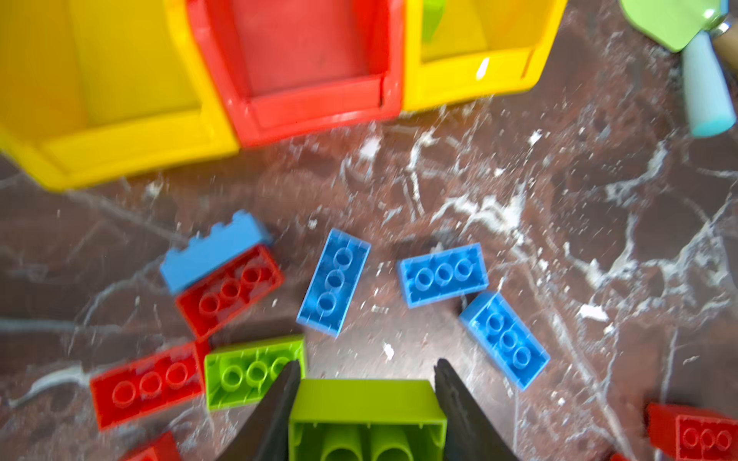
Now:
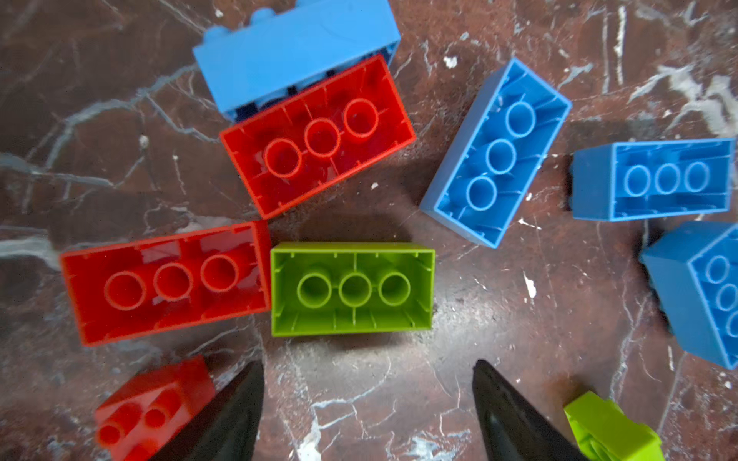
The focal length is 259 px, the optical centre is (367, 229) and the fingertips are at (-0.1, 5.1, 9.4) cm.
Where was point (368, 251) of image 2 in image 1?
[260, 349]
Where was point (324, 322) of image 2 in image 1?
[240, 396]
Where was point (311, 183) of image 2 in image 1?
[230, 311]
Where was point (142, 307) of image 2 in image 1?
[133, 401]
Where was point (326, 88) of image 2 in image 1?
[230, 265]
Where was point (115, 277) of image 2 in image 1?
[119, 386]
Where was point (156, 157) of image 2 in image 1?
[144, 307]
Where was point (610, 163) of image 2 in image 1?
[402, 272]
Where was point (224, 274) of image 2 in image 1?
[179, 374]
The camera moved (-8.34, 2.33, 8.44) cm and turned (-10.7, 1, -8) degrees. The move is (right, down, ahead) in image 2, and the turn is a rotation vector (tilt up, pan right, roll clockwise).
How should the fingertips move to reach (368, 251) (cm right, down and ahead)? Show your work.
Match in image 1: (260, 349)
Lens distortion: small
With the camera's turn undone = (260, 349) rotated by (10.7, -1, 8) degrees = (250, 280)
Shift in x = 250 - 368 = -118 px
Pixels from centre = 250 - 367 = -117 px
Depth = (focal length · move right - pixels from centre · move ahead) / shift = (259 · (-8.34) - (-117) · 8.44) / (-118) = (-2160.06 - (-987.48)) / (-118) = -1172.58 / (-118) = 9.9 cm
Right of the camera = (x - centre x) · depth / focal length = (368 - 367) · 9.9 / 259 = 0.0 cm
Down from the camera = (y - centre y) · depth / focal length = (251 - 229) · 9.9 / 259 = 0.8 cm
From the fingertips = (right, down, depth) - fingertips = (0.0, 0.8, 9.9) - (-0.1, 5.1, 9.4) = (0.1, -4.3, 0.5) cm
Between the fingers? no
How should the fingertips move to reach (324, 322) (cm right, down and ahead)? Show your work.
Match in image 1: (240, 396)
Lens distortion: small
With the camera's turn undone = (240, 396) rotated by (10.7, -1, 8) degrees = (229, 318)
Shift in x = 229 - 324 = -95 px
Pixels from centre = 229 - 367 = -138 px
Depth = (focal length · move right - pixels from centre · move ahead) / shift = (259 · (-8.34) - (-138) · 8.44) / (-95) = (-2160.06 - (-1164.72)) / (-95) = -995.34 / (-95) = 10.5 cm
Right of the camera ≈ -1.7 cm
Down from the camera ≈ 3.5 cm
From the fingertips = (right, down, depth) - fingertips = (-1.7, 3.5, 10.5) - (-0.1, 5.1, 9.4) = (-1.6, -1.6, 1.1) cm
Between the fingers? no
